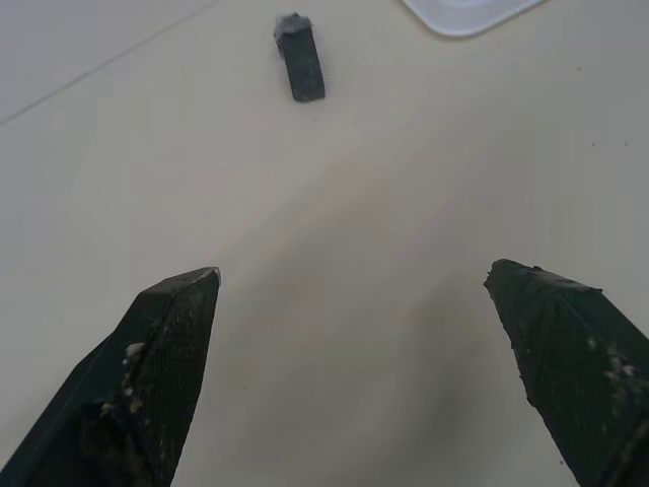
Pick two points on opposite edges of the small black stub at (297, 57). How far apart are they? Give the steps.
Physical size ~ 1.3 cm
Opposite edges: (285, 60), (316, 54)
Size in pixels = sqrt((316 - 285)**2 + (60 - 54)**2) = 32 px
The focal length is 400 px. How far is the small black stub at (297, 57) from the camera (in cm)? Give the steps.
Distance = focal length * physical size / size in pixels = 400 * 1.3 / 32 = 16.2 cm
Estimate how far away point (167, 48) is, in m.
0.19
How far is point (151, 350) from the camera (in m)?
0.06
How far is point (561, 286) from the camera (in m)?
0.08
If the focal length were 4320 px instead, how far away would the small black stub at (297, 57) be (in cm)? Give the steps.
Distance = focal length * physical size / size in pixels = 4320 * 1.3 / 32 = 175.5 cm
